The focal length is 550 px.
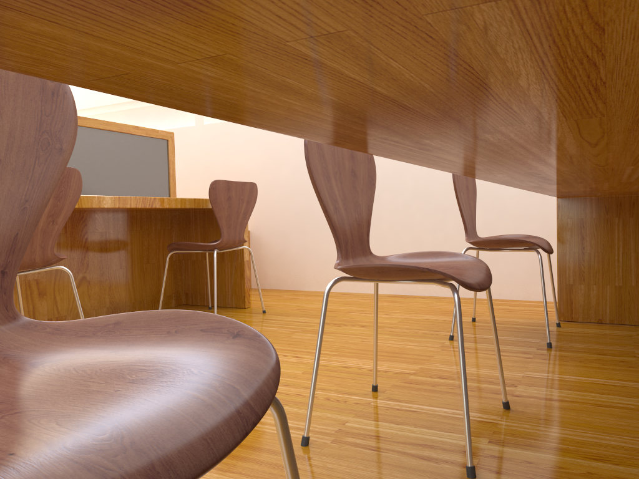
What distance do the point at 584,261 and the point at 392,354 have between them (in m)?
1.07

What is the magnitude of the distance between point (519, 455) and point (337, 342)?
3.68ft

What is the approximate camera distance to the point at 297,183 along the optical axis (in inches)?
148

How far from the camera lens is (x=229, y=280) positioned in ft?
10.2

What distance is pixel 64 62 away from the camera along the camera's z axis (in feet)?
0.68

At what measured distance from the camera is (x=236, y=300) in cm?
310

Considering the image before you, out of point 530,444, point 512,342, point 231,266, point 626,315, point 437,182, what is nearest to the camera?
point 530,444

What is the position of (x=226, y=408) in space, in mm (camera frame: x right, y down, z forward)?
(-71, 128, 419)

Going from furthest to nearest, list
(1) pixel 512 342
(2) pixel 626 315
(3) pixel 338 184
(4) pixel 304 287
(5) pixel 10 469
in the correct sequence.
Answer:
(4) pixel 304 287
(2) pixel 626 315
(1) pixel 512 342
(3) pixel 338 184
(5) pixel 10 469

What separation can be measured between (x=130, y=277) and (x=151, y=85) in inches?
112

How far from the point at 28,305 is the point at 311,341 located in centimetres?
125

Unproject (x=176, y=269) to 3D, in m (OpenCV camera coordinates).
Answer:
(-0.83, 0.17, 3.24)

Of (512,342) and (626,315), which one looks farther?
(626,315)

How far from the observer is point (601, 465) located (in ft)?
3.54

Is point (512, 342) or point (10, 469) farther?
point (512, 342)

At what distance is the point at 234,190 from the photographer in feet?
8.81

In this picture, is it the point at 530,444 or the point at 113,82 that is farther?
the point at 530,444

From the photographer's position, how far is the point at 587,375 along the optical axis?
1.67m

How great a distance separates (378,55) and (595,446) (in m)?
1.22

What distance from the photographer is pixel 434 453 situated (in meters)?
1.15

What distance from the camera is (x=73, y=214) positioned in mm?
2614

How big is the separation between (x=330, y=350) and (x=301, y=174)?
1895mm

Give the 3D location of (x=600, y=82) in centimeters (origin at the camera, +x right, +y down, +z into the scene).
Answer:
(13, -7, 26)
